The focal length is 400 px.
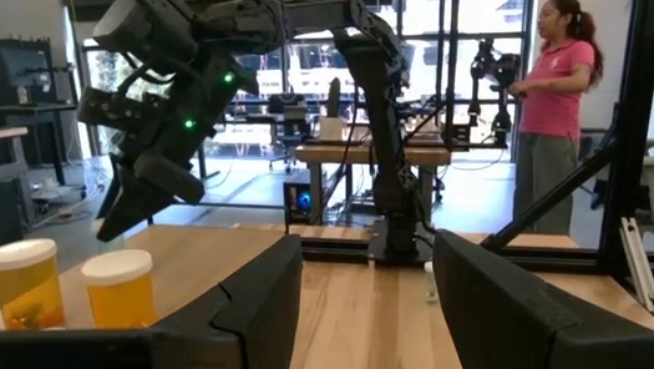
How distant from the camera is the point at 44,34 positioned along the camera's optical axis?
12.654ft

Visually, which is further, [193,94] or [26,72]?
[26,72]

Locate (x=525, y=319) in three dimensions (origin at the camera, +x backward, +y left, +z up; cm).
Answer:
(-6.4, -3.2, -2.2)

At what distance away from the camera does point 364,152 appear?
1.94 metres

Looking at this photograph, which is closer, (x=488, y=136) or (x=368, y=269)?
(x=368, y=269)

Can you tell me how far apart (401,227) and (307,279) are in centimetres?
19.8

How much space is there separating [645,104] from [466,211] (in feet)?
8.86

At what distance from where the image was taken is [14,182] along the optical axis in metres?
3.00

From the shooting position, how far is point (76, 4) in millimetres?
4124

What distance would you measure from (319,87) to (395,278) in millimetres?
3323

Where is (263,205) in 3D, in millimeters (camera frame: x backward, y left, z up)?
(-3443, 540, -173)

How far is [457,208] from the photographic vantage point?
10.826 ft

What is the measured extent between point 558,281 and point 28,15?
4.78 metres

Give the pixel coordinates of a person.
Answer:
(552, 82)

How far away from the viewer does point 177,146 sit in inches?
14.86

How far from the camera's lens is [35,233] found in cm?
301.1

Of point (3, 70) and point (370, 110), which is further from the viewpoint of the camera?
point (3, 70)

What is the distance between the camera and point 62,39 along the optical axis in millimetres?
4008
